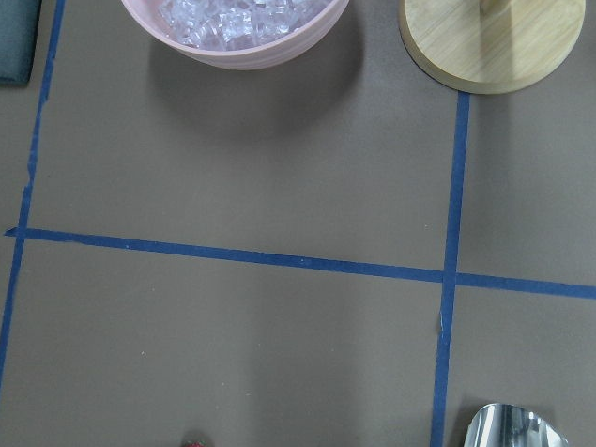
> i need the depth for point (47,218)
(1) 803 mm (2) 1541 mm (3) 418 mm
(3) 418 mm
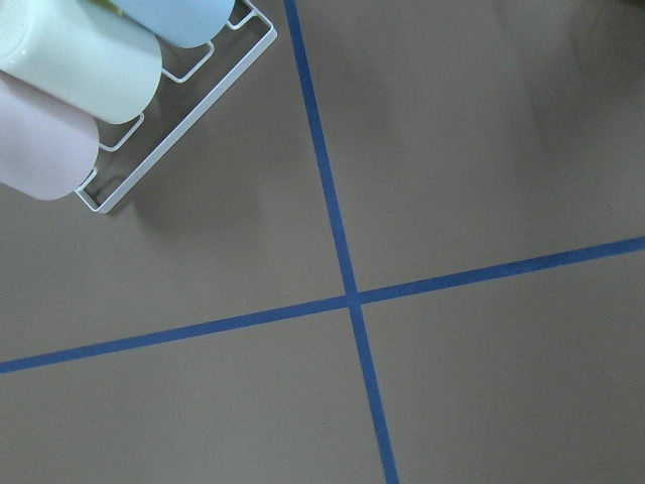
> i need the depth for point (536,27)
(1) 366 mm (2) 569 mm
(1) 366 mm
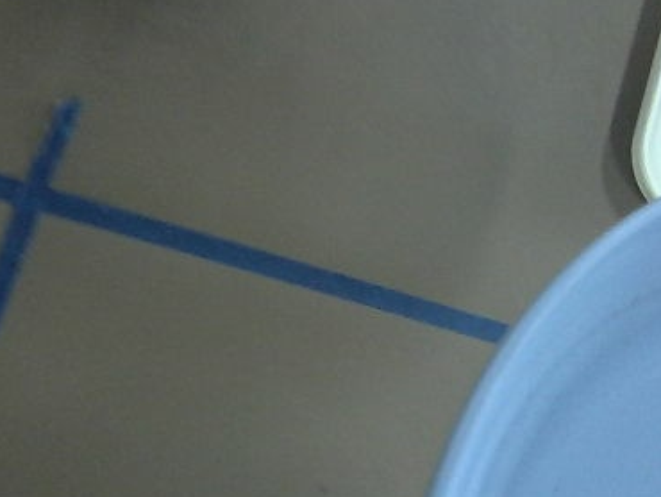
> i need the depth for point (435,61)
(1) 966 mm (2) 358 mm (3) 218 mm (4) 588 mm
(2) 358 mm
